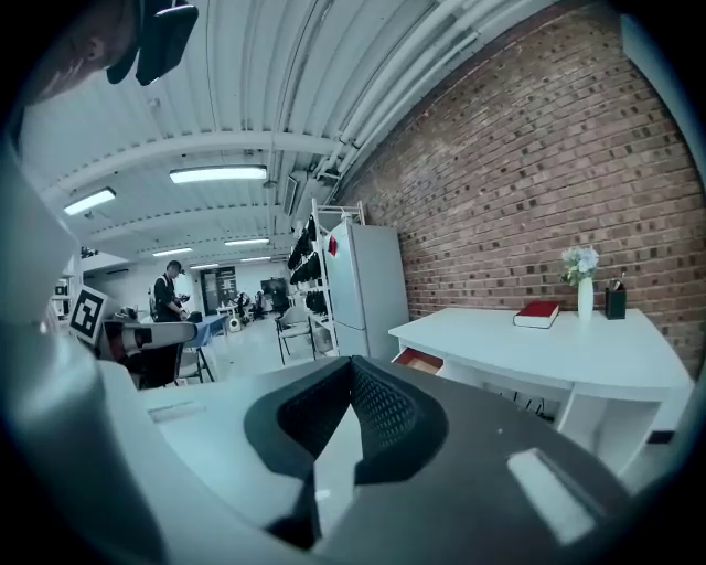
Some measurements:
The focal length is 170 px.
1. Compute the depth of the point at 409,181 in camera coordinates. Use metres.
1.35
2. Compute the depth of the tall white cabinet seen at 370,290 in camera coordinates. Use metres.
1.29
3. Compute the depth of the point at 314,301 in camera coordinates. Use metres.
1.81
4. Compute the depth of the point at 397,135 in camera coordinates. Use metres.
1.35
5. Compute the depth of the point at 367,138 in camera coordinates. Use metres.
1.44
6. Compute the depth of the point at 464,280 in camera coordinates. Use metres.
1.05
